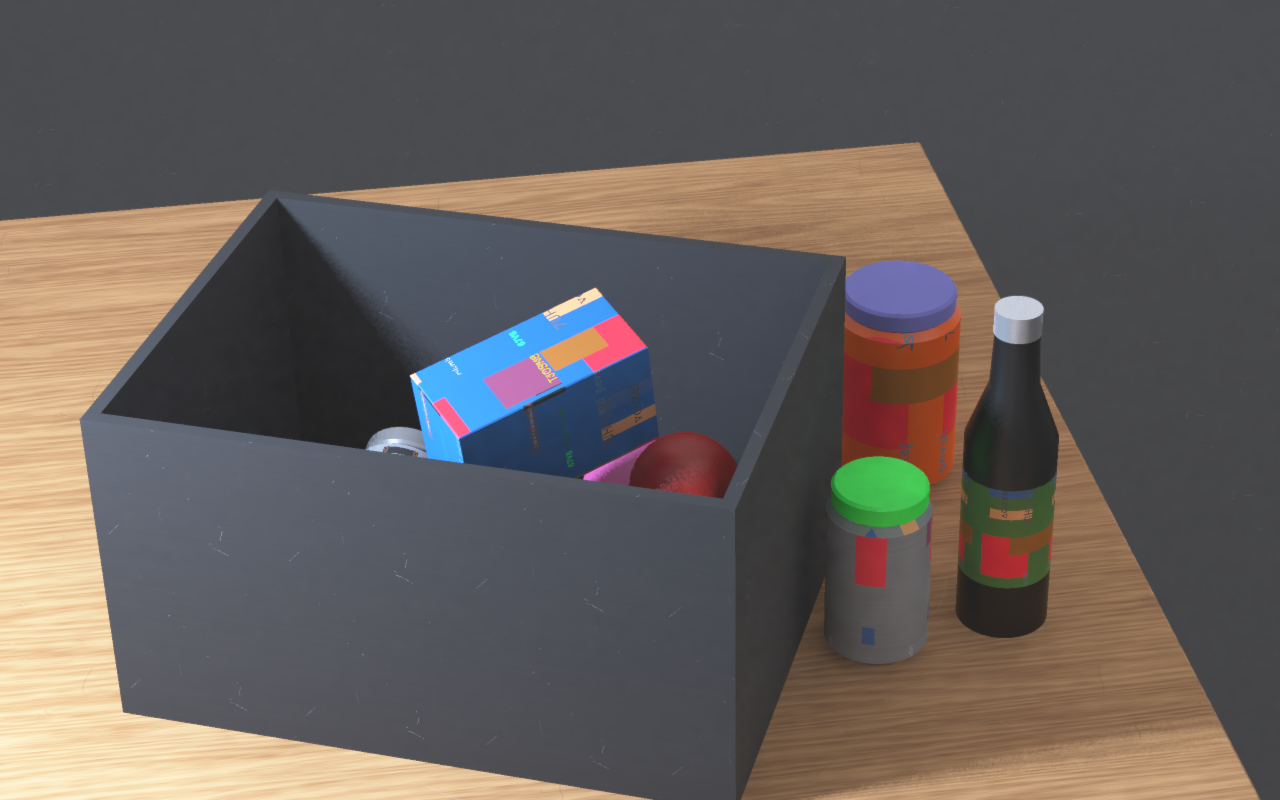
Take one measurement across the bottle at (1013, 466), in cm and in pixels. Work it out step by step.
Physical size ≈ 5.9 cm
Endpoints: (962, 464), (1056, 469)
Size in the image = sqrt((1056 - 962)^2 + (469 - 464)^2) = 94 px
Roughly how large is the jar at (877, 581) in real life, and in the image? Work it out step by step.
Physical size ≈ 13.4 cm
Endpoints: (876, 665), (880, 457)
Size in the image = sqrt((880 - 876)^2 + (665 - 457)^2) = 208 px
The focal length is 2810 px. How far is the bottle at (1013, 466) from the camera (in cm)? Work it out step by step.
Depth = focal length * physical size / size in the image = 2810 * 5.9 / 94 = 176.4 cm
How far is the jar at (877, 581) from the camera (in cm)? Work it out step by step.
Depth = focal length * physical size / size in the image = 2810 * 13.4 / 208 = 181.0 cm
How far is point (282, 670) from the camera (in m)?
1.726
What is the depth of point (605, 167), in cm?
406.3
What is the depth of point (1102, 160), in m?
4.050
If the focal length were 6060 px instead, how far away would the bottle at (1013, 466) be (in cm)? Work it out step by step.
Depth = focal length * physical size / size in the image = 6060 * 5.9 / 94 = 380.4 cm
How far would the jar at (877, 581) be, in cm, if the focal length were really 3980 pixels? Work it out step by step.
Depth = focal length * physical size / size in the image = 3980 * 13.4 / 208 = 256.4 cm
